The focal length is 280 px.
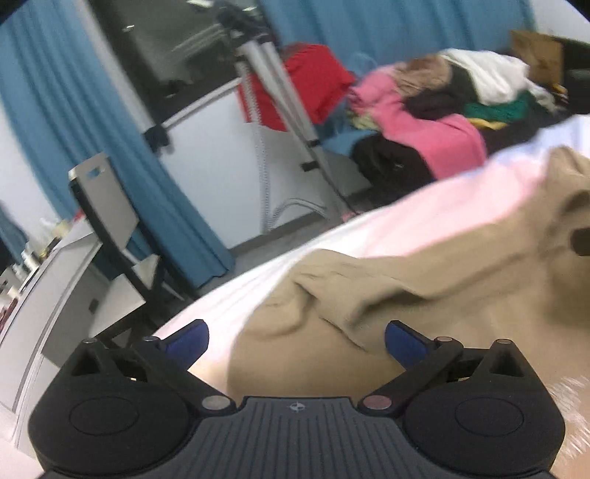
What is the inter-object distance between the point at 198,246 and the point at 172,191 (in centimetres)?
31.3

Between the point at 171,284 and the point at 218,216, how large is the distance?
0.429 meters

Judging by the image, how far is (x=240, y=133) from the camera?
1143 millimetres

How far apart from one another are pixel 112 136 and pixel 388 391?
1364 mm

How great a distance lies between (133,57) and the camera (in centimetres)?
92.8

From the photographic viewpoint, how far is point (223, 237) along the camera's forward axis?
1.466 metres

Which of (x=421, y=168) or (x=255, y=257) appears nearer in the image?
(x=421, y=168)

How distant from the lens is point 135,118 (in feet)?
3.356

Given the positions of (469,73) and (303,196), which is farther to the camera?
(303,196)

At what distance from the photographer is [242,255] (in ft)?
4.945

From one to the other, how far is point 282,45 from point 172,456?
1173mm

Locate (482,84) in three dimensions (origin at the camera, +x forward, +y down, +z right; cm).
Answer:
(57.5, -53.5, 57.7)

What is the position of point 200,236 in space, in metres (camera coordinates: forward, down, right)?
(1.354, -0.104, -0.493)

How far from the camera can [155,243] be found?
1152 millimetres

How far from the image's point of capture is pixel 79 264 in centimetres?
85.8

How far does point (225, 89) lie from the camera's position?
1018 mm

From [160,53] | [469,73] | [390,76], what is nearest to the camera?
[469,73]

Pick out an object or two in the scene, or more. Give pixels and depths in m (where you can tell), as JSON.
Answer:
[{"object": "white desk", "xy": [44, 306]}, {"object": "chair", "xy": [111, 236], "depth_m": 0.776}, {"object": "pale pink bed sheet", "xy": [424, 210]}, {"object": "tan garment", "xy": [424, 291]}]
